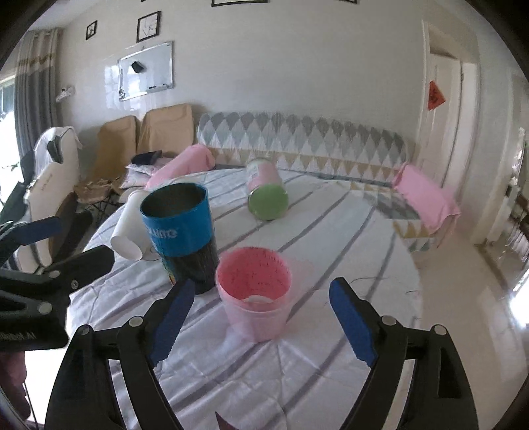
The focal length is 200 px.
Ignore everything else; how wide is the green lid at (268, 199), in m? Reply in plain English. The green lid at (268, 199) measures 0.061 m across.
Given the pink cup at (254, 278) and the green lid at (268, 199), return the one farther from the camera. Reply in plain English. Checking the pink cup at (254, 278) against the green lid at (268, 199), the farther from the camera turns out to be the green lid.
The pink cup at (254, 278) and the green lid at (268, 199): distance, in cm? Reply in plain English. A string stretched from the pink cup at (254, 278) to the green lid at (268, 199) would measure 14.8 cm.
